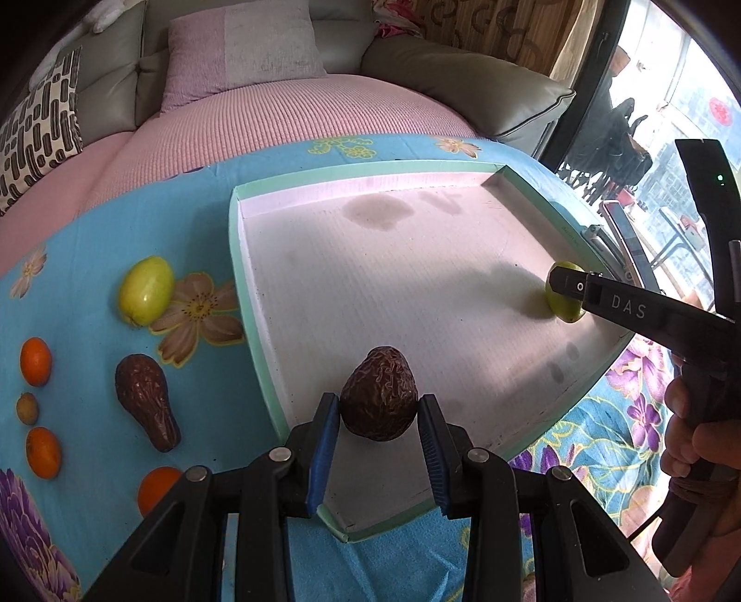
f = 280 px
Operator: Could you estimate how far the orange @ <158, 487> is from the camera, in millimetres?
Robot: around 81 millimetres
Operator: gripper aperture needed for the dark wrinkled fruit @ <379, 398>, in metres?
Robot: around 0.034 metres
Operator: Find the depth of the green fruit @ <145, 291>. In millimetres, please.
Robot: around 130 millimetres
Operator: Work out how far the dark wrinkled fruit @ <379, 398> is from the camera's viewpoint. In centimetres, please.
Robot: around 11.5 centimetres
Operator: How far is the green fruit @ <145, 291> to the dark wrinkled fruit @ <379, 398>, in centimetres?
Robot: around 15.1 centimetres
